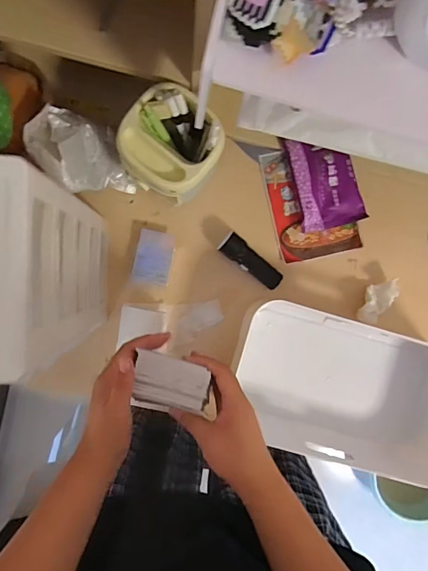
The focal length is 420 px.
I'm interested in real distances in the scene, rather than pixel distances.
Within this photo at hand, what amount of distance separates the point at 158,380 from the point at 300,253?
0.950ft

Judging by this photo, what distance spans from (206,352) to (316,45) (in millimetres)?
392

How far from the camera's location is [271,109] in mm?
401

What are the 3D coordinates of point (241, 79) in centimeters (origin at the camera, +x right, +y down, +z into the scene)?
(2.0, -15.4, 31.3)

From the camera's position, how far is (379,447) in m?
0.588

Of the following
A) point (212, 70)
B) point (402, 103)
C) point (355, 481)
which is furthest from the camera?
point (355, 481)

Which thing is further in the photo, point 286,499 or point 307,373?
point 307,373

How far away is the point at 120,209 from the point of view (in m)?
0.571

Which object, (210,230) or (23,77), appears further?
(210,230)

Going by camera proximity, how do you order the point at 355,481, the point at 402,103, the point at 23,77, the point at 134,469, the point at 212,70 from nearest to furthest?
the point at 212,70 → the point at 402,103 → the point at 23,77 → the point at 134,469 → the point at 355,481

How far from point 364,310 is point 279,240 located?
5.99 inches

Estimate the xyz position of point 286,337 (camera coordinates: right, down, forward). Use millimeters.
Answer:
(102, 72, 591)

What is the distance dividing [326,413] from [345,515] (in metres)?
0.994

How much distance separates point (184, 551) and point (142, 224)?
0.394 meters

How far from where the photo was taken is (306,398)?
1.943 ft

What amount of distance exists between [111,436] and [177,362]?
0.298ft

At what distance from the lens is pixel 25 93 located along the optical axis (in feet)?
1.522

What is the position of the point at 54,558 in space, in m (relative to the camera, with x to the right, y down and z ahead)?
(-0.127, 0.217, 0.334)

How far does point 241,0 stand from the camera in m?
0.285

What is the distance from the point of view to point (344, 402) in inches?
23.37

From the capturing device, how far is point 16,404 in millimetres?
1248

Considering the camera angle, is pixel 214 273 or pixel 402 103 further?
pixel 214 273

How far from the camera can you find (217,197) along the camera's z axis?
58.6cm
